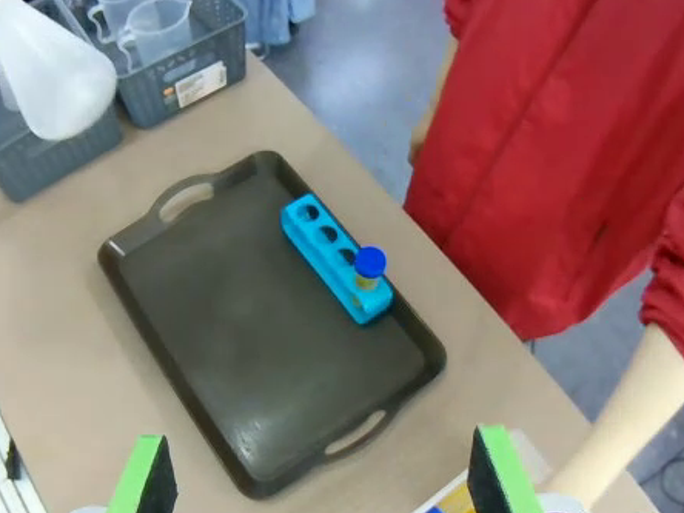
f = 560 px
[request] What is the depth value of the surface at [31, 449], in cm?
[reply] 58.7 cm
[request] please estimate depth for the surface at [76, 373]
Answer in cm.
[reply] 63.6 cm
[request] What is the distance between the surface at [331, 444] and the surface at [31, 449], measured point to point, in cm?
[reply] 37.2 cm
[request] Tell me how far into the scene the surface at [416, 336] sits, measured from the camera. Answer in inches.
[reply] 26.2 in
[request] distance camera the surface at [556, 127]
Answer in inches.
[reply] 20.8 in
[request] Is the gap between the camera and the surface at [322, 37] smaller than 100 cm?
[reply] No
